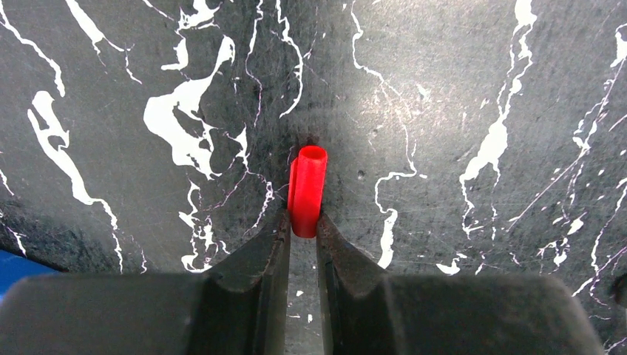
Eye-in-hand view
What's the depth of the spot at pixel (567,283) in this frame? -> The camera is separated from the spot at pixel (567,283) by 175mm.
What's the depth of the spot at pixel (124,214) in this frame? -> The camera is separated from the spot at pixel (124,214) by 149mm.
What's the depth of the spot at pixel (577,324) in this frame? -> The camera is separated from the spot at pixel (577,324) by 30mm.
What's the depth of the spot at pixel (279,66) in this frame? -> The camera is separated from the spot at pixel (279,66) by 113mm.
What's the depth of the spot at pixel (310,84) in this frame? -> The camera is separated from the spot at pixel (310,84) by 117mm.
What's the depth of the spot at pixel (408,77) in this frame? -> The camera is separated from the spot at pixel (408,77) by 115mm.
